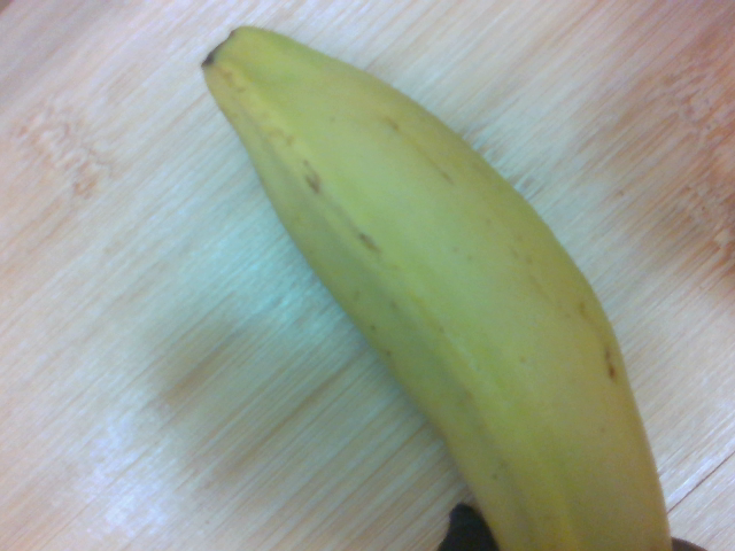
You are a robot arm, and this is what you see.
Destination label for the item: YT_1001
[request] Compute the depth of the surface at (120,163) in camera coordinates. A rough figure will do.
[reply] 6 inches.
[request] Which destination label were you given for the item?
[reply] The destination label is YT_1001.
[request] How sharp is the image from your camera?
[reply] The image is somewhat soft and blurry.
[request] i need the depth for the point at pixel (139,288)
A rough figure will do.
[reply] 6 inches.
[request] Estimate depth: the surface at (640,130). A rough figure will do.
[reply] 6 inches.
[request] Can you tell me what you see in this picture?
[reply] I see a yellow-green banana with a few brown marks over a light wood-grain surface, with dark bits of what is likely my gripper at the bottom edge.
